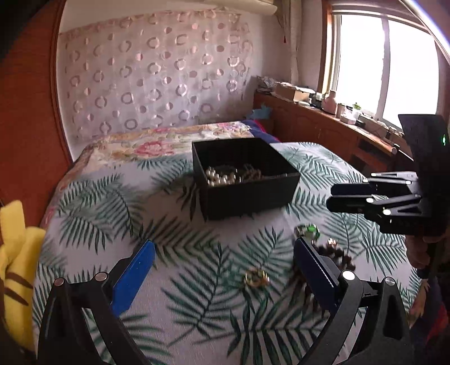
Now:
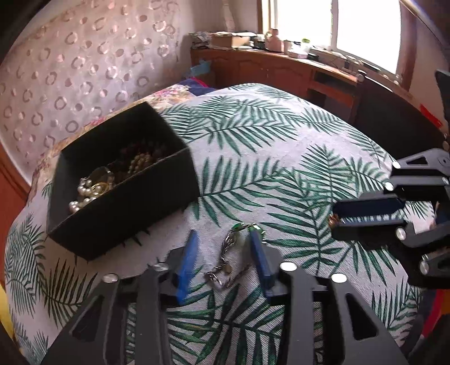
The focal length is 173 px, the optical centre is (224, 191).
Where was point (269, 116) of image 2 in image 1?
[326, 170]
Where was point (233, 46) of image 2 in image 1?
[294, 100]
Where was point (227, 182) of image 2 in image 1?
[303, 200]
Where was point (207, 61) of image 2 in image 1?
[268, 108]
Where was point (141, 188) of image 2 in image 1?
[275, 185]
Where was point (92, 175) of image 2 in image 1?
[217, 167]
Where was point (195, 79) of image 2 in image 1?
[255, 122]
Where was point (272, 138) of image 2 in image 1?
[327, 184]
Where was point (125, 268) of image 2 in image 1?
[241, 230]
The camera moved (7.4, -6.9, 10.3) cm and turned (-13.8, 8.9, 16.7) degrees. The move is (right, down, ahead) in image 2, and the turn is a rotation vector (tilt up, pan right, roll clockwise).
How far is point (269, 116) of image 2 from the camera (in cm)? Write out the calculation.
In image 1: (326, 170)
Lens distortion: too large to triangulate
Depth ~ 24.1 cm
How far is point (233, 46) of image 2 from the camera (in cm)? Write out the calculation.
In image 1: (294, 100)
Lens distortion: too large to triangulate
Depth ~ 118.2 cm
